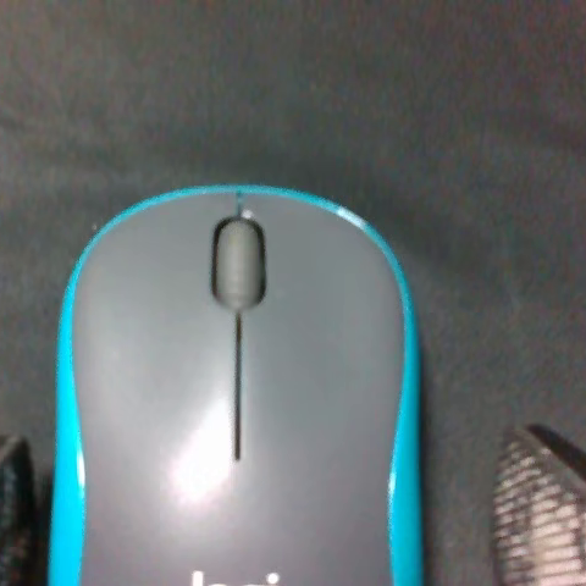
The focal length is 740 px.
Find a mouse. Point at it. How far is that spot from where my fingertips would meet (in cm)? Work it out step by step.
Where the fingertips would meet: pixel (255, 480), depth: about 12.0 cm
Mouse: pixel (239, 353), depth: about 10.6 cm
Forward = object depth - fingertip depth = 10.6 - 12.0 = -1.4 cm
Right of the fingertips: about -0.2 cm
Down from the fingertips: about -2.2 cm
Straight-line distance = sqrt(forward^2 + right^2 + down^2) = sqrt((-1.4)^2 + (-0.2)^2 + (-2.2)^2) = 2.6 cm
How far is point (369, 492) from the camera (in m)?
0.10
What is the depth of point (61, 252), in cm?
14.1
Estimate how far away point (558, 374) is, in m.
0.14
